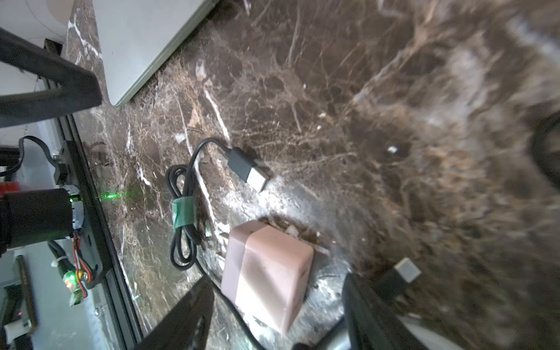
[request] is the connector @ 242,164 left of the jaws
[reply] yes
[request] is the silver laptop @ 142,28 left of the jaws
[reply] yes
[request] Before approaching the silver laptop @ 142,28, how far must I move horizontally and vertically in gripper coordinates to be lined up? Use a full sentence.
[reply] The alignment correction needed for the silver laptop @ 142,28 in the gripper's own frame is 12.4 cm left and 11.8 cm up.
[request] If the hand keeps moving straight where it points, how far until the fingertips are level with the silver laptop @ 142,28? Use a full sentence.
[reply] Ignoring sideways offset, the silver laptop @ 142,28 is ahead of the fingertips along the gripper's axis by 14.9 cm.
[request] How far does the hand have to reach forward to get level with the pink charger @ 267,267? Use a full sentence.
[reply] The remaining forward travel before the fingers are even with the pink charger @ 267,267 is 0.8 cm.
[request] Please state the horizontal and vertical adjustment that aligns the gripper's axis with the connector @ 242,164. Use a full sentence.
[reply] The in-plane displacement from the gripper axis to the connector @ 242,164 amounts to 2.6 cm left and 3.4 cm up.
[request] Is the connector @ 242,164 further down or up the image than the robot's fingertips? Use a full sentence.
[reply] In the image, the connector @ 242,164 appears further up.
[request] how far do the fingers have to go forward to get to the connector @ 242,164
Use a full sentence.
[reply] The connector @ 242,164 lies ahead of the gripper tips, along the gripper axis, by 5.7 cm.
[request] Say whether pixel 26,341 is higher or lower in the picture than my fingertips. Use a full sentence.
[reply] Pixel 26,341 is lower in the picture.
